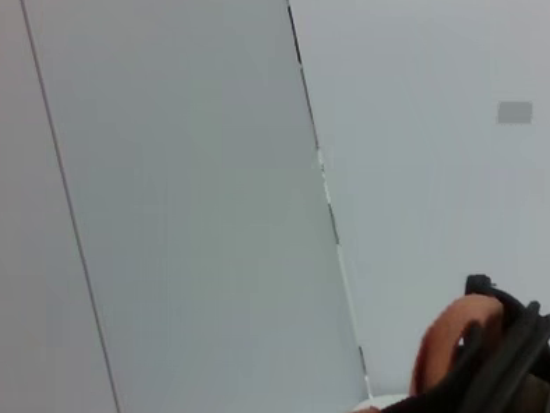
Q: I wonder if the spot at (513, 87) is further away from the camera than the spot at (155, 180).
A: Yep.
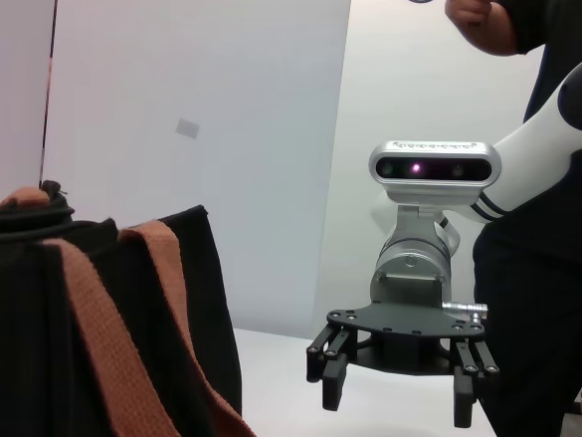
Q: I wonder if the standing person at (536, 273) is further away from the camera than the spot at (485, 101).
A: Nope.
